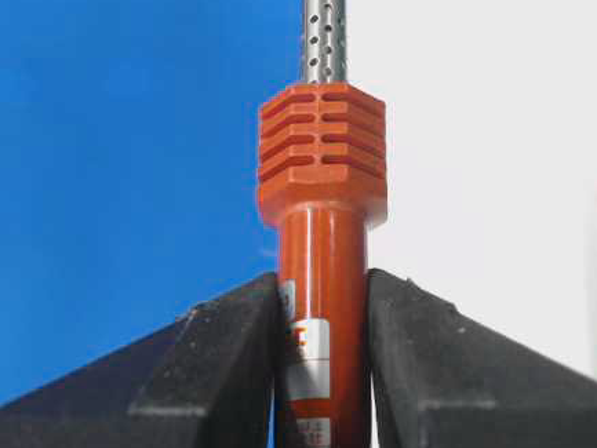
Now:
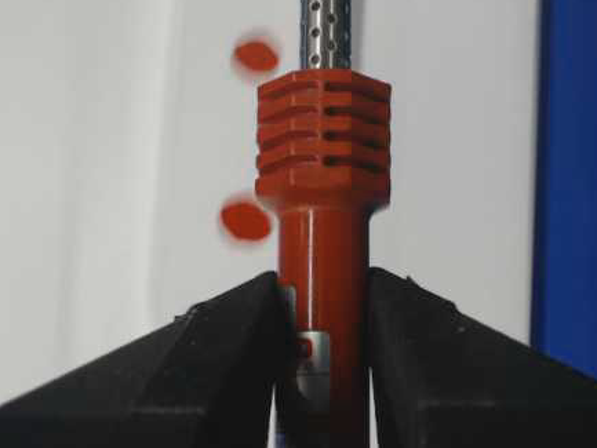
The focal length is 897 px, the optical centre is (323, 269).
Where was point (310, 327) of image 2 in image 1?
moved
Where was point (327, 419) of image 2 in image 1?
moved
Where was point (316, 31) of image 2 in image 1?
moved
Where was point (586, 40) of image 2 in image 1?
out of view
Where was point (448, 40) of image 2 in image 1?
out of view
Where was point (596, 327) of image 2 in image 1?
out of view
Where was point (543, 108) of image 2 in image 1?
out of view
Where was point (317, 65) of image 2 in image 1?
moved
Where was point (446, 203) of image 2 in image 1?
out of view
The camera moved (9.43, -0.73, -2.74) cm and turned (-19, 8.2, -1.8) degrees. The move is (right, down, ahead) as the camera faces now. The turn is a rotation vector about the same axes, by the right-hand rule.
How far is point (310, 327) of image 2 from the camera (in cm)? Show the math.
Same point in image 1: it moved, so can't triangulate
Depth by eye ≈ 14.6 cm
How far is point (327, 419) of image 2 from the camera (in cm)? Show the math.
Same point in image 1: it moved, so can't triangulate
Depth by eye ≈ 14.3 cm
